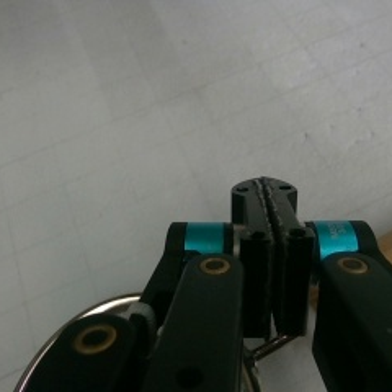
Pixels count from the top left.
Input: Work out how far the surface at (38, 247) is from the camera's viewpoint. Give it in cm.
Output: The camera is 13.9 centimeters from the surface at (38, 247).
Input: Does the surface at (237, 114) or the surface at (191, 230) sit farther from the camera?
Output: The surface at (237, 114) lies farther out.
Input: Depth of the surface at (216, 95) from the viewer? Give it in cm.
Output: About 15.7 centimeters from the camera.
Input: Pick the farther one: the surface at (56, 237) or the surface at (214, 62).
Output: The surface at (214, 62) is deeper.
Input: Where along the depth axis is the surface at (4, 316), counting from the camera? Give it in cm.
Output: The camera is 13.0 centimeters from the surface at (4, 316).
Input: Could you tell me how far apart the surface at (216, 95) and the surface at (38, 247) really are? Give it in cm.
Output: It's about 9.6 centimeters.
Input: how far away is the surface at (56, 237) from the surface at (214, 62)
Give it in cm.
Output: approx 10.3 centimeters
